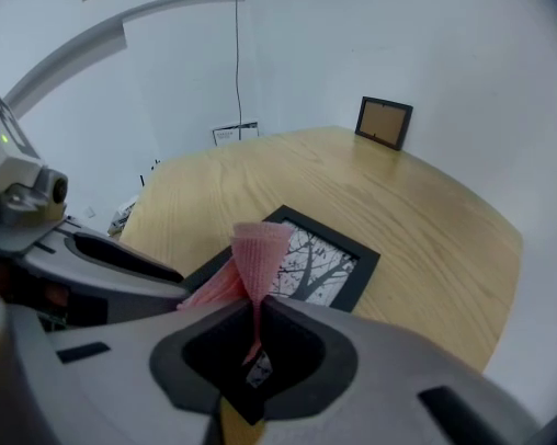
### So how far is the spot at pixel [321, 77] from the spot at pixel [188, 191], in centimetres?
60.4 centimetres.

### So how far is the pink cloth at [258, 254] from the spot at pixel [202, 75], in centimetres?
105.6 centimetres.

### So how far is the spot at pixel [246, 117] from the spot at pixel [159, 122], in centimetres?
52.5 centimetres.

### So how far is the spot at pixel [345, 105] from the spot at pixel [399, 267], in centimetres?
52.6 centimetres.

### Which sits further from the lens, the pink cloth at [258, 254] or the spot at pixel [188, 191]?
The spot at pixel [188, 191].

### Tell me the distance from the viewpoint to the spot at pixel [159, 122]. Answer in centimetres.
70.6 centimetres.

